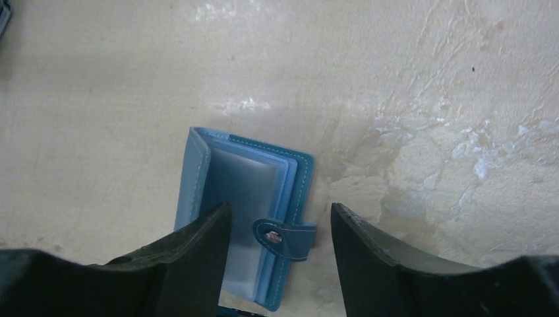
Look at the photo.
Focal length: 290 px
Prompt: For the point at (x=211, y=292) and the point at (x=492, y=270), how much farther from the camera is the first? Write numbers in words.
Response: seven centimetres

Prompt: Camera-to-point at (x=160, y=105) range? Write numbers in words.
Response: twenty centimetres

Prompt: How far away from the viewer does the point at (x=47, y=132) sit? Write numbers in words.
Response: twenty-three centimetres

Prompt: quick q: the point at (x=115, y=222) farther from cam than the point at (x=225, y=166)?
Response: yes

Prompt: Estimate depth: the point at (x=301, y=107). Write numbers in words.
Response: seventeen centimetres

